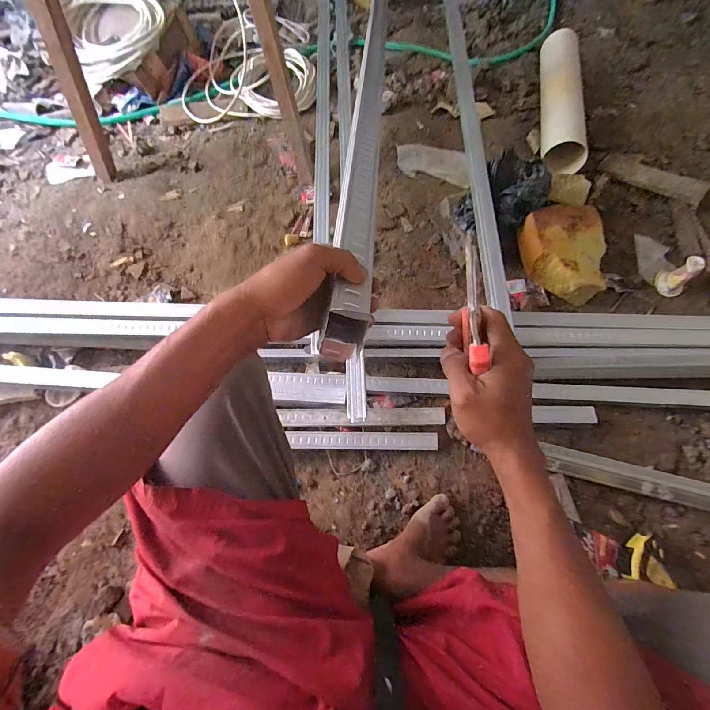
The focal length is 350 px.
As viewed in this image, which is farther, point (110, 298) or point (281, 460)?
point (110, 298)

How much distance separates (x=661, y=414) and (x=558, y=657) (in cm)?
68.5

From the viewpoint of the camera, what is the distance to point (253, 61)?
1.248 m

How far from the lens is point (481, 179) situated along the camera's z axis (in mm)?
851

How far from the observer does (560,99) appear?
108.2 centimetres

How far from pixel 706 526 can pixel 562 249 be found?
1.996ft

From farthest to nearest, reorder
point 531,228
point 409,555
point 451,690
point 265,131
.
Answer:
point 265,131, point 531,228, point 409,555, point 451,690

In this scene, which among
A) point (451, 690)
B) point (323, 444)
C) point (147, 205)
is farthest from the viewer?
point (147, 205)

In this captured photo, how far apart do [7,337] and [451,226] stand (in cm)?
111.0

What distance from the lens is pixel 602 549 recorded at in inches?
24.19

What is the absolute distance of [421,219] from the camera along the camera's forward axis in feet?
3.316

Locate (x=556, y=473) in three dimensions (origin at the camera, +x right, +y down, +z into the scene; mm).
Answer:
(380, 224, 667)

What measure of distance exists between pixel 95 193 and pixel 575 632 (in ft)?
4.606

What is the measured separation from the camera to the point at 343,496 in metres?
0.689

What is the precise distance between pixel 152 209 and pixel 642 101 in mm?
1551

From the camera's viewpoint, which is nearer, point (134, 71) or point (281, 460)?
point (281, 460)

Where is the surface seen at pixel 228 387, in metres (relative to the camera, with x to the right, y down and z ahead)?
(-0.140, 0.036, 0.394)

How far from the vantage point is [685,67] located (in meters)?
1.259

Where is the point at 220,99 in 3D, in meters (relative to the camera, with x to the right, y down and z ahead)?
(-0.482, -0.917, 1.269)

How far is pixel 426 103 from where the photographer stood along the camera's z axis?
1259mm

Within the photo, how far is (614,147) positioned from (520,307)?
0.653m

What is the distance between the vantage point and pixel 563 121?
3.377 ft
